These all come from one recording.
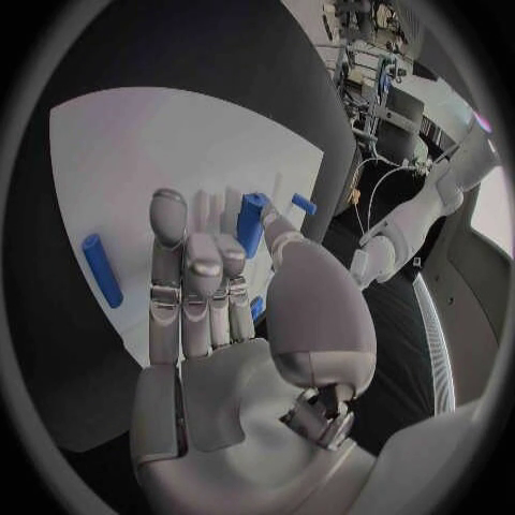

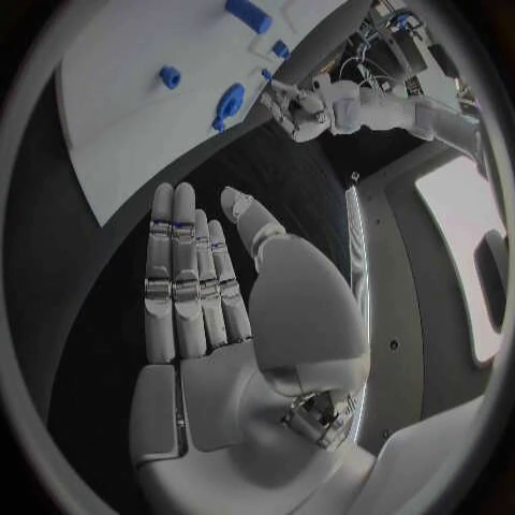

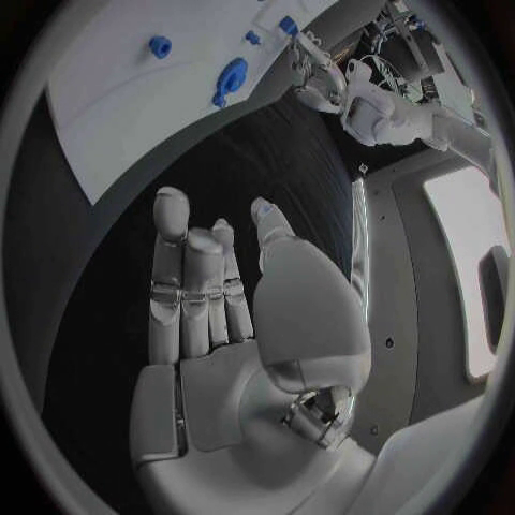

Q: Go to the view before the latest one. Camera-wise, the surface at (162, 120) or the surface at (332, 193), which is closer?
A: surface at (162, 120)
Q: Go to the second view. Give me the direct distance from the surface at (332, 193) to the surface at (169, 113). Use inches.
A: 94.8
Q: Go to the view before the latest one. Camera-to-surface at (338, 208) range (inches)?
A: 79.0
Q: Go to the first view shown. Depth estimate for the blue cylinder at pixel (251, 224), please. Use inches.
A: 5.9
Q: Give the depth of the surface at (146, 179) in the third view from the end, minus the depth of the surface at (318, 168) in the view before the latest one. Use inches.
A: -68.2
